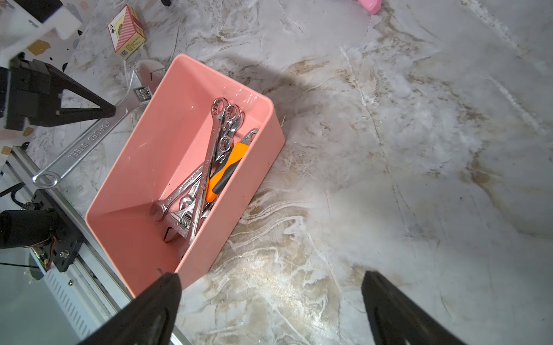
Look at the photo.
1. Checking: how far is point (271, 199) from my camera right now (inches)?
About 10.1 inches.
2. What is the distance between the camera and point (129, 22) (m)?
About 0.398 meters.
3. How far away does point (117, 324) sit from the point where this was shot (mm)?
About 63 millimeters.
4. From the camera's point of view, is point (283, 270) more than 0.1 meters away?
Yes.
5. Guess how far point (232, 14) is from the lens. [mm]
About 333 millimeters.
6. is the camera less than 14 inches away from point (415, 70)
Yes.
